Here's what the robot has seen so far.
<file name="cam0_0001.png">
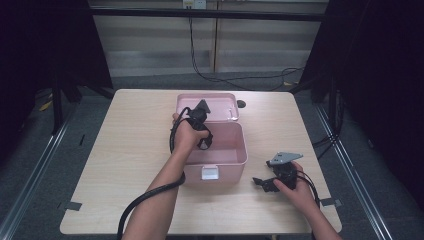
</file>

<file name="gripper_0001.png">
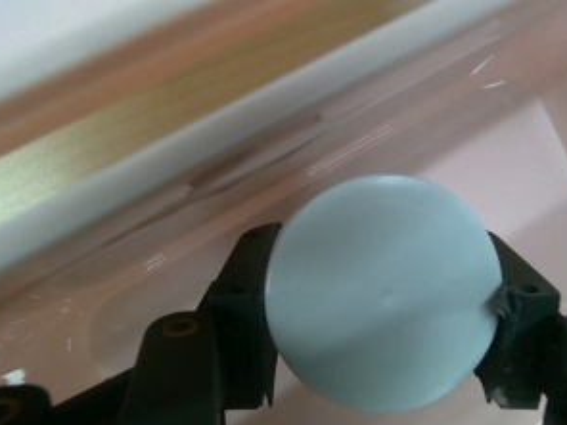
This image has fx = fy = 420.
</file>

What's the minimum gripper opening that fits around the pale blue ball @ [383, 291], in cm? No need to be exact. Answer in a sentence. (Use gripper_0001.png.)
The pale blue ball @ [383, 291] is roughly 4 cm across.
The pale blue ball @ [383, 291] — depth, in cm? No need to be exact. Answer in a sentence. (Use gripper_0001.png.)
The distance from the camera to the pale blue ball @ [383, 291] is 8 cm.
